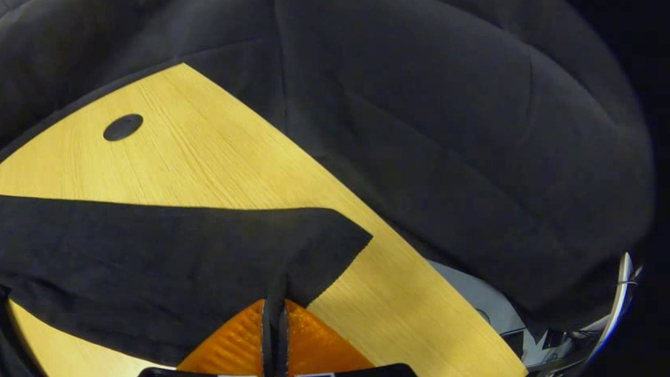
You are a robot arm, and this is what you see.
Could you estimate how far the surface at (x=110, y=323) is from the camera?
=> Looks like 0.094 metres.
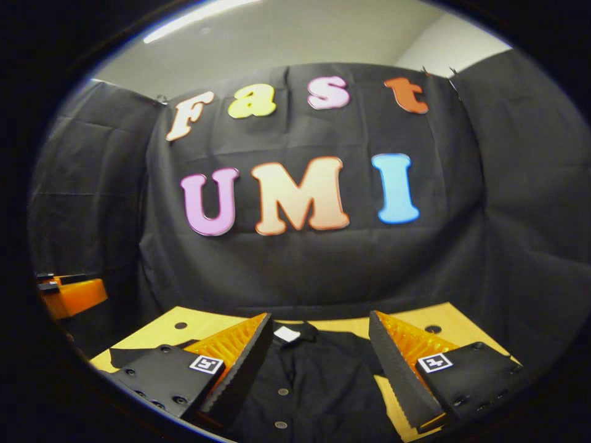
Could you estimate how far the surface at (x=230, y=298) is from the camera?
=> Looks like 0.797 metres.
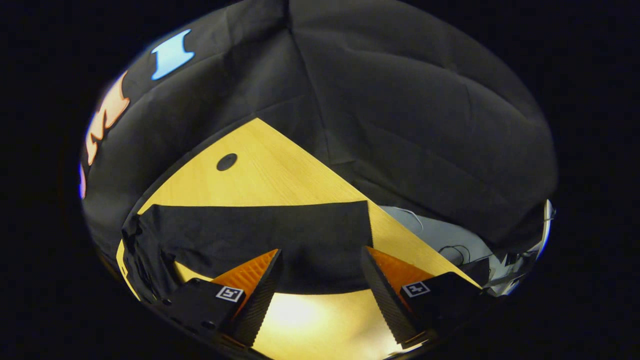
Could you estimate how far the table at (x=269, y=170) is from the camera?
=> Looks like 0.252 metres.
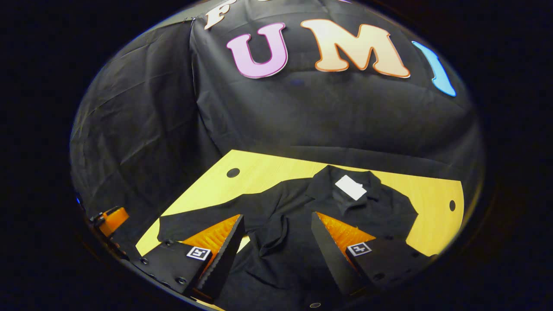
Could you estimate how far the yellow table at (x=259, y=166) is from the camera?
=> Looks like 0.525 metres.
